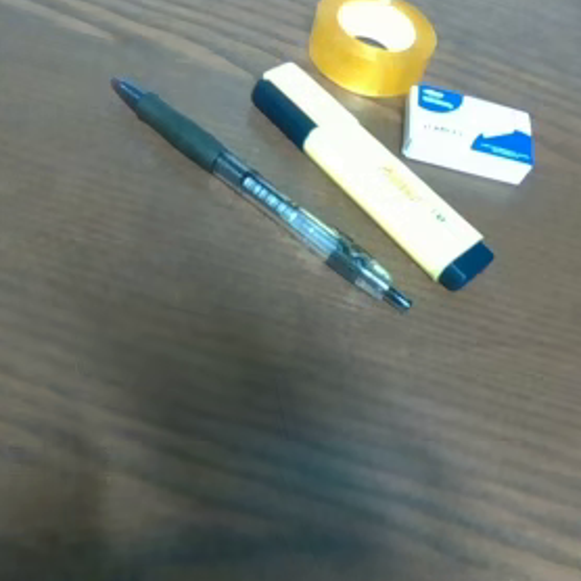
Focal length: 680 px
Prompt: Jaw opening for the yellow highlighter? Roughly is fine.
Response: approx. 23 mm

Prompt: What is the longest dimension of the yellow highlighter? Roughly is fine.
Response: approx. 115 mm

